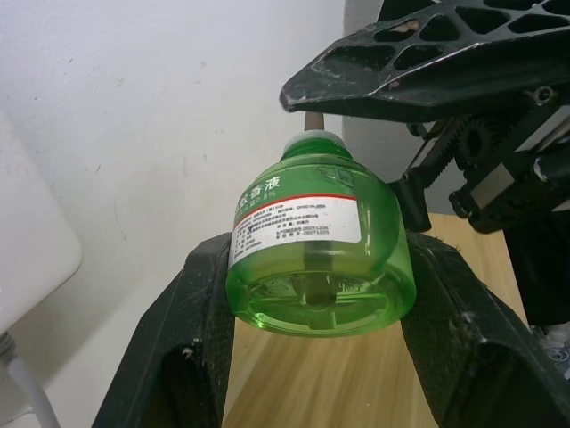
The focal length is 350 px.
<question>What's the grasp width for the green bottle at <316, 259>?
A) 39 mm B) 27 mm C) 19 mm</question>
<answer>A</answer>
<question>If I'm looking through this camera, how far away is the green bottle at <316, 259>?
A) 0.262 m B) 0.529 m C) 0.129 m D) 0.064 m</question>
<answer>D</answer>
